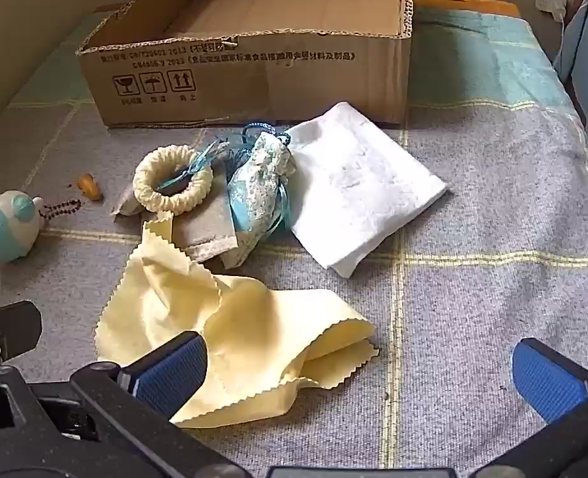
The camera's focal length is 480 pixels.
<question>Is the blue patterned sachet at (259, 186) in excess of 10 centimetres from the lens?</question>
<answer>Yes</answer>
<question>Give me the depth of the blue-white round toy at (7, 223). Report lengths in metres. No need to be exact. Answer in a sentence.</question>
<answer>The blue-white round toy at (7, 223) sits 0.27 metres from the camera.</answer>
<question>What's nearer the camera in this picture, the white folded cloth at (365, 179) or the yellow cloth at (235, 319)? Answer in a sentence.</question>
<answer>Of the yellow cloth at (235, 319) and the white folded cloth at (365, 179), the one nearer the lens is the yellow cloth.</answer>
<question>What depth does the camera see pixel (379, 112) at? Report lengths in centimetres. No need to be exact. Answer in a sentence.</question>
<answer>The estimated depth of pixel (379, 112) from the camera is 33 centimetres.</answer>
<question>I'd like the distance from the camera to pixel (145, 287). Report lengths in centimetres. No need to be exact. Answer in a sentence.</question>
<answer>From the lens, pixel (145, 287) is about 25 centimetres away.</answer>
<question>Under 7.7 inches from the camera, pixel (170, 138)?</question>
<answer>No</answer>
